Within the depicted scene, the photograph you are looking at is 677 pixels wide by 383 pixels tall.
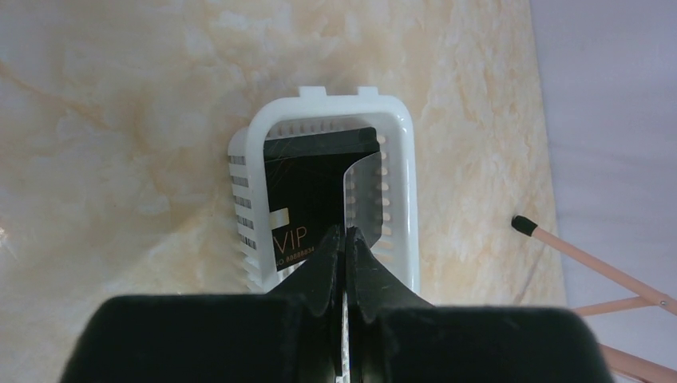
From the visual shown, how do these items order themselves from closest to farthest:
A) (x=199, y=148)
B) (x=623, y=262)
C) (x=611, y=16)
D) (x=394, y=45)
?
(x=199, y=148), (x=394, y=45), (x=611, y=16), (x=623, y=262)

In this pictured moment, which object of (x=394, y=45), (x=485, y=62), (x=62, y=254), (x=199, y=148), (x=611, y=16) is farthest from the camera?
(x=611, y=16)

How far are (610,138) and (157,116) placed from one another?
520mm

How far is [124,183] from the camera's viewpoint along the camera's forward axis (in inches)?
5.48

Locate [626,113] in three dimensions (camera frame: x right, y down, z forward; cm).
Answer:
(34.1, -9.4, 41.2)

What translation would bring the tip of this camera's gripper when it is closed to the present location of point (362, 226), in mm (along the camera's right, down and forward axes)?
(11, 1, 59)

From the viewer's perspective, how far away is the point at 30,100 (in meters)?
0.117

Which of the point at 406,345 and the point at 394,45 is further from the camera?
the point at 394,45

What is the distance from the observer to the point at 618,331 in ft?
2.166

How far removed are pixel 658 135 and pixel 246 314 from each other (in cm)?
54.2

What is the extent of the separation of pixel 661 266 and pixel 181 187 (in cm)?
67.0

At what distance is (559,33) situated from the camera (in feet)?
1.309

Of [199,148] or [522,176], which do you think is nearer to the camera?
[199,148]

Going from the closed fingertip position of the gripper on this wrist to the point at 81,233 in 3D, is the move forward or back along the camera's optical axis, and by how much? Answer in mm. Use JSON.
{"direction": "back", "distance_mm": 18}

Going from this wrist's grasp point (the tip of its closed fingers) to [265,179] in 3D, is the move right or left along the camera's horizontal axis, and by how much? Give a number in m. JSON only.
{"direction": "left", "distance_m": 0.033}

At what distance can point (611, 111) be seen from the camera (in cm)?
42.1

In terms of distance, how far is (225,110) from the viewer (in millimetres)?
165

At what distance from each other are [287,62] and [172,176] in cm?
8.4

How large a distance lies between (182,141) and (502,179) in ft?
1.159

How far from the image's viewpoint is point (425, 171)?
0.939 feet

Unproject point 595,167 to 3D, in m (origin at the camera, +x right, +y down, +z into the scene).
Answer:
(0.353, -0.033, 0.480)

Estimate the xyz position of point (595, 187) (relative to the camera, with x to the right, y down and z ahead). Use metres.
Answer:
(0.368, -0.005, 0.499)

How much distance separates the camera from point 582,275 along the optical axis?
2.044 feet

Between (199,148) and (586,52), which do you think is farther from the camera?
(586,52)

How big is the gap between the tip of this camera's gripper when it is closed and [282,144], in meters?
0.051

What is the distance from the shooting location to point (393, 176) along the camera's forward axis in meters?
0.206

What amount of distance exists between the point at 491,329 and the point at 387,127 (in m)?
0.173
